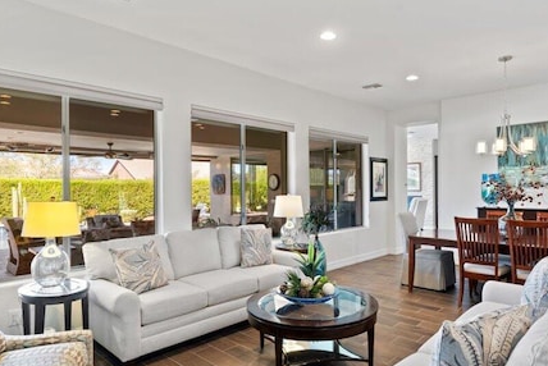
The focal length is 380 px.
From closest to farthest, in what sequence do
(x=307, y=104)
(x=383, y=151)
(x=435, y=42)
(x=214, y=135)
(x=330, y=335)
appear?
(x=330, y=335) → (x=435, y=42) → (x=214, y=135) → (x=307, y=104) → (x=383, y=151)

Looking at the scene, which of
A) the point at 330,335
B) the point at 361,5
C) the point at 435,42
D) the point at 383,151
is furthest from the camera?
the point at 383,151

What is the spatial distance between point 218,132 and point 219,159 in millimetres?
344

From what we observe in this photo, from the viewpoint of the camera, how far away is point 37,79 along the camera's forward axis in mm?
3449

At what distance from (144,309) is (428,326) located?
254cm

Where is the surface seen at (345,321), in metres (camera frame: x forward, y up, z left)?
(2.42, -0.91, -0.47)

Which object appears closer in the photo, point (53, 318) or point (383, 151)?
point (53, 318)

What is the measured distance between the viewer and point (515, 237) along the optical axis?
3.59m

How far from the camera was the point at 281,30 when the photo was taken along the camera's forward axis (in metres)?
3.82

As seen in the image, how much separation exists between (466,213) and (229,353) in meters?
4.81

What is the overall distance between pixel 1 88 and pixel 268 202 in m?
3.30

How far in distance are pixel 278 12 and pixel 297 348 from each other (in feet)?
9.52

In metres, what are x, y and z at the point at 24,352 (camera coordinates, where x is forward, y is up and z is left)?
(2.07, -0.90, 1.31)

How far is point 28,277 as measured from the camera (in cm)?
349

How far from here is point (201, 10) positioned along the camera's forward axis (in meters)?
3.46

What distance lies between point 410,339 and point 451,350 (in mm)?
2136

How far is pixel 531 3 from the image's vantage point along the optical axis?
3.13 meters

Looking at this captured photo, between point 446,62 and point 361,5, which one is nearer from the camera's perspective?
point 361,5

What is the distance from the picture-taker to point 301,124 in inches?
229

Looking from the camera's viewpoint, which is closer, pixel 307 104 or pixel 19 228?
pixel 19 228

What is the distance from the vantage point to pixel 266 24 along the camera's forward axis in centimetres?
371

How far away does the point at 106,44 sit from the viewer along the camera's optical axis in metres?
3.85

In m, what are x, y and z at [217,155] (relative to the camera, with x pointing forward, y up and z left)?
(4.95, 0.34, 0.71)
